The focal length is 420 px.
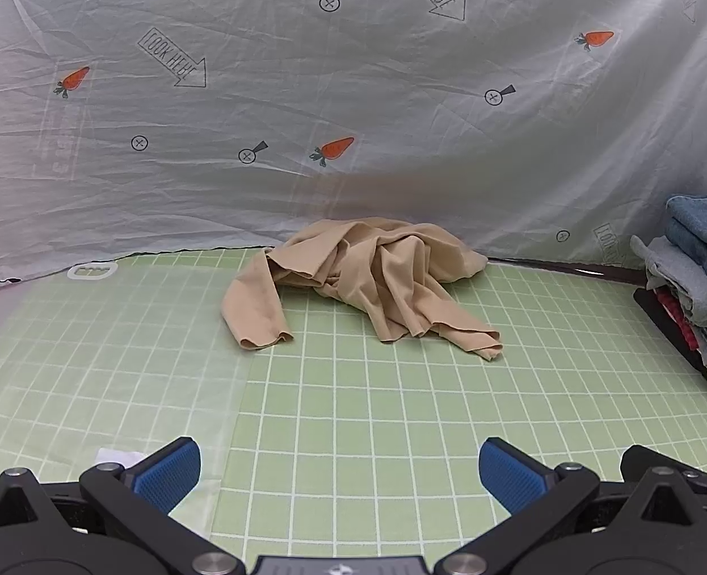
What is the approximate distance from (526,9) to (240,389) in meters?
0.686

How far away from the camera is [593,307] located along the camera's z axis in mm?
686

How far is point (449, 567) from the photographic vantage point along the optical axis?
0.055m

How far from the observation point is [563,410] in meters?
0.467

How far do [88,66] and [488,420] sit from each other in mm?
787

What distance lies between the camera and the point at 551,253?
75.4 centimetres

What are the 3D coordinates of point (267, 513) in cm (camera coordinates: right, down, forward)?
(-7.5, 19.5, 32.7)

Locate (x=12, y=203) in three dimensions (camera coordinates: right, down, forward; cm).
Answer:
(-58.0, -16.9, 55.0)

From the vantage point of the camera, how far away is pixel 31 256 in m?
0.593

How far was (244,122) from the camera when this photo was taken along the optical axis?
0.632 m

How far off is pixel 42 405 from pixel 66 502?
1.436 feet

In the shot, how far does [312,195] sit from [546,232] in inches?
16.92

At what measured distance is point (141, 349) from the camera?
18.99 inches

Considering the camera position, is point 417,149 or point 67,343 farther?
point 417,149

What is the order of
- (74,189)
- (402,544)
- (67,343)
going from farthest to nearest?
(74,189)
(67,343)
(402,544)

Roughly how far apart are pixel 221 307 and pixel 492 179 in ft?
1.607

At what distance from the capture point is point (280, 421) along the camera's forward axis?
1.371 ft

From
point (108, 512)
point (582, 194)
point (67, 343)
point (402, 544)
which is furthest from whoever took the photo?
point (582, 194)

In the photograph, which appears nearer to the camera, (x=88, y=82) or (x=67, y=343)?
(x=67, y=343)

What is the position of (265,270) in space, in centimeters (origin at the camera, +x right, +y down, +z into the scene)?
(-11.6, -2.4, 56.0)

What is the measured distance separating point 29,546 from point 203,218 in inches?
28.10

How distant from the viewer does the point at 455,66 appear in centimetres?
58.7

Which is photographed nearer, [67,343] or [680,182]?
[67,343]
